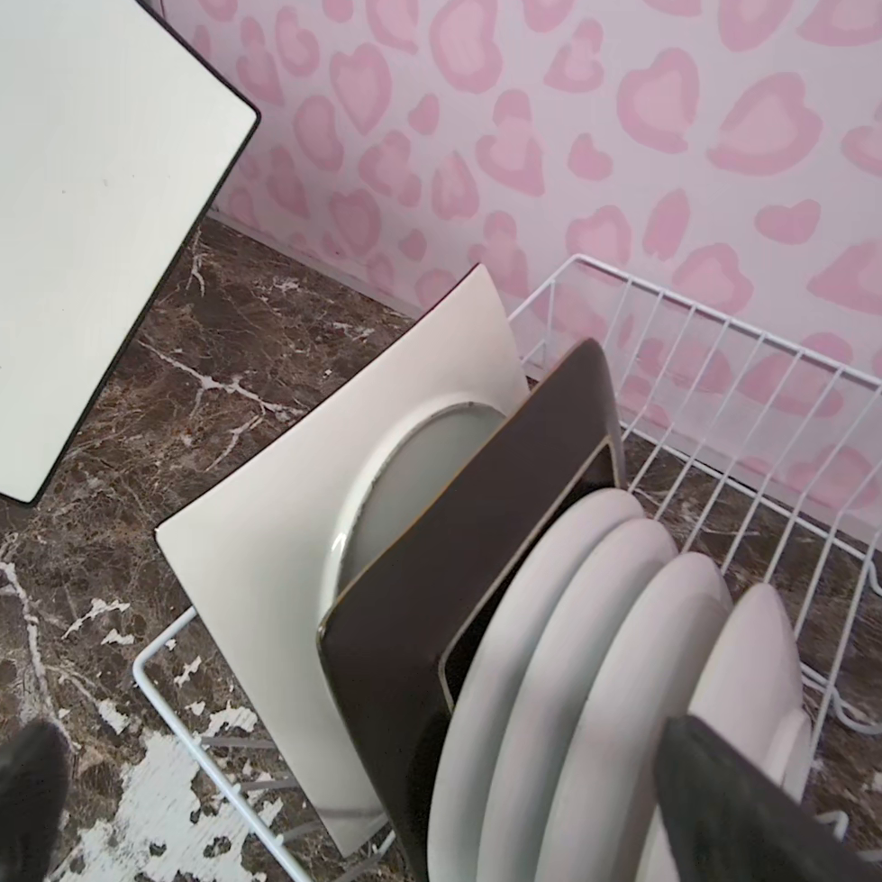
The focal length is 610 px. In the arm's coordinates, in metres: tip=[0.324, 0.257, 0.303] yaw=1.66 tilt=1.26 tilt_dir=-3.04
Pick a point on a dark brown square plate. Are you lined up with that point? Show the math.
Dark brown square plate: at (469, 559)
Going straight down, the gripper lands: below the picture
Error right in the picture: about 0.043 m
Error up in the picture: about 0.093 m
Picture right, in the arm's axes = (cos(yaw), sin(yaw)) = (cos(1.66), sin(1.66)) = (-0.089, 0.996)
Picture up, in the arm's axes = (-sin(yaw), cos(yaw)) = (-0.996, -0.089)
Move = error right * picture right + error up * picture up = 0.043 * (-0.089, 0.996) + 0.093 * (-0.996, -0.089) = (-0.096, 0.035) m
Goal = tip + move = (0.324, 0.257) + (-0.096, 0.035) = (0.228, 0.292) m
Length of the move = sqrt((-0.096)^2 + 0.035^2) = 0.102 m
Lined up (within 0.02 m)? 0.102 >= 0.02, so no
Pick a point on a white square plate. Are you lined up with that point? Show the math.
White square plate: at (274, 540)
Going straight down, the gripper lands: below the picture
Error right in the picture: about -0.030 m
Error up in the picture: about 0.100 m
Picture right, in the arm's axes = (cos(yaw), sin(yaw)) = (cos(1.66), sin(1.66)) = (-0.089, 0.996)
Picture up, in the arm's axes = (-sin(yaw), cos(yaw)) = (-0.996, -0.089)
Move = error right * picture right + error up * picture up = -0.030 * (-0.089, 0.996) + 0.100 * (-0.996, -0.089) = (-0.097, -0.039) m
Goal = tip + move = (0.324, 0.257) + (-0.097, -0.039) = (0.227, 0.218) m
Length of the move = sqrt((-0.097)^2 + (-0.039)^2) = 0.105 m
Lined up (within 0.02 m)? 0.105 >= 0.02, so no
